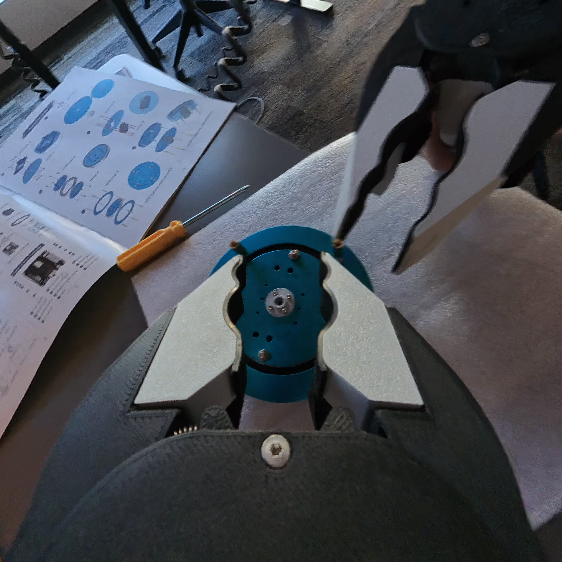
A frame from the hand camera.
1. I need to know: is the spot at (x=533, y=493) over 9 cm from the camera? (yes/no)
yes
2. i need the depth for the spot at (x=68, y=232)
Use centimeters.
Estimated at 26.7 cm.
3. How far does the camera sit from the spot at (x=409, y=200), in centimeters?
19.9 cm.
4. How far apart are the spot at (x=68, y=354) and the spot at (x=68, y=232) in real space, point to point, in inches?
Around 5.2 in.
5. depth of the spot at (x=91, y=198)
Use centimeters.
28.1 cm from the camera.
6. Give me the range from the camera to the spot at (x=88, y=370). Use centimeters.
Estimated at 21.4 cm.
